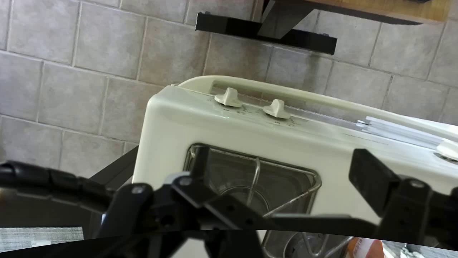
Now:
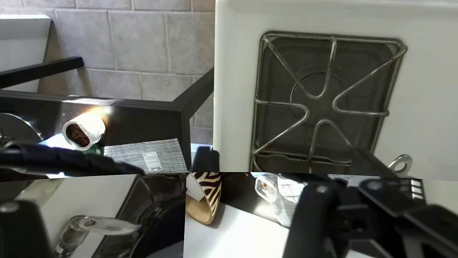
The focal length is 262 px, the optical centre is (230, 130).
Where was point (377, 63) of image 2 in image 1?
[297, 191]
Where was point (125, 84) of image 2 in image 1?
[43, 138]
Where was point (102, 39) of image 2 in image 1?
[28, 87]
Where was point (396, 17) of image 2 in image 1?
[313, 151]
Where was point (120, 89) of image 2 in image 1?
[35, 143]
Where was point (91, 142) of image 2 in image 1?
out of view
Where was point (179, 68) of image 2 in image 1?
[112, 132]
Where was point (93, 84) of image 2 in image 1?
[2, 132]
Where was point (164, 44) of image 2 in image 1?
[100, 105]
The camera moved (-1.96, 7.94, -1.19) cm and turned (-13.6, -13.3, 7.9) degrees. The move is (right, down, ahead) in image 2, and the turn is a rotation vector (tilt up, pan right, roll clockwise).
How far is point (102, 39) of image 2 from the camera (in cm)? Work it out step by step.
Match in image 1: (28, 87)
Lens distortion: small
Corrected for the turn = (28, 87) rotated by (13.6, 13.3, -7.9) degrees = (97, 53)
Disparity in y = 53 - 39 = 14 px
Pixels from centre = 53 - 130 = -77 px
Depth = (focal length * move down - pixels from centre * move ahead) / disparity = (262 * 7.94 - (-77) * (-1.19)) / 14 = (2080.28 - 91.63) / 14 = 1988.65 / 14 = 142.0 cm
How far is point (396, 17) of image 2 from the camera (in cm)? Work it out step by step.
Match in image 1: (313, 151)
Lens distortion: small
Corrected for the turn = (313, 151) rotated by (13.6, 13.3, -7.9) degrees = (387, 69)
Disparity in y = 69 - 17 = 52 px
Pixels from centre = 69 - 130 = -61 px
Depth = (focal length * move down - pixels from centre * move ahead) / disparity = (262 * 7.94 - (-61) * (-1.19)) / 52 = (2080.28 - 72.59) / 52 = 2007.69 / 52 = 38.6 cm
